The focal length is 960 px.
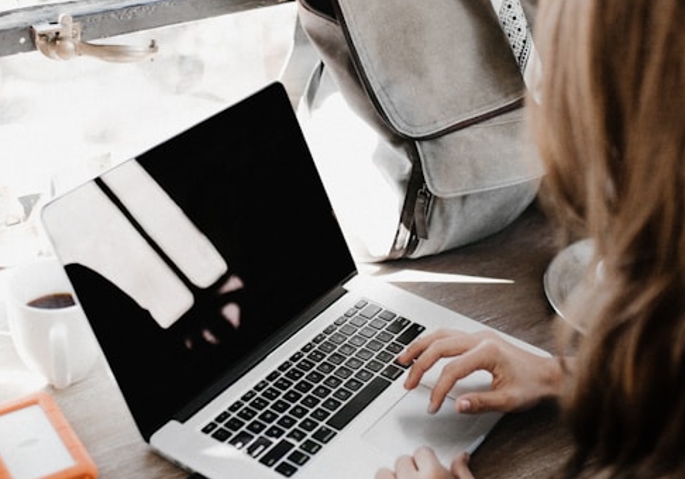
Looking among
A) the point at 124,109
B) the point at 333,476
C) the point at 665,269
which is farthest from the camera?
the point at 124,109

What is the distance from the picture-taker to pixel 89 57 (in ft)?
3.90

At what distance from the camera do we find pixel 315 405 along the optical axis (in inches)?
36.3

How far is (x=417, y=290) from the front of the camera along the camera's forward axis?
1.12 m

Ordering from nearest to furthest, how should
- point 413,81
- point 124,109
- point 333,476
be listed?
point 333,476, point 413,81, point 124,109

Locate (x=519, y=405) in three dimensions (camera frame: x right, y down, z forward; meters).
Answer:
(0.17, 0.16, 0.92)

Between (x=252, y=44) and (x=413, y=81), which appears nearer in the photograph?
(x=413, y=81)

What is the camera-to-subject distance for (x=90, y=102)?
1.29 metres

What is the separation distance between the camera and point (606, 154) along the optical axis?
0.70 meters

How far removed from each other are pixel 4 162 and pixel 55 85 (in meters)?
0.12

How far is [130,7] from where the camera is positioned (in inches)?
47.8

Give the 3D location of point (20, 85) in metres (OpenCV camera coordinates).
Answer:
(-0.41, -0.20, 1.22)

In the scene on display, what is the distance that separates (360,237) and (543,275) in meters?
0.23

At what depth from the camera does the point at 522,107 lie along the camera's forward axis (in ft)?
3.78

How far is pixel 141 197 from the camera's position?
93 cm

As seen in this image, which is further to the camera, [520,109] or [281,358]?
[520,109]

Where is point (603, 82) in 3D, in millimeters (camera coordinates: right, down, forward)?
(182, -110, 667)

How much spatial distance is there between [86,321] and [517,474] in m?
0.43

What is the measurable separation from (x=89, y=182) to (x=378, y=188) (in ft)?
1.25

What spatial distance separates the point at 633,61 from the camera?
64cm

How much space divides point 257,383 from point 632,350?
38 centimetres

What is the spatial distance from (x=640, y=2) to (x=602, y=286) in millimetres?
221

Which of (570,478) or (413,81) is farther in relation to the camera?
(413,81)
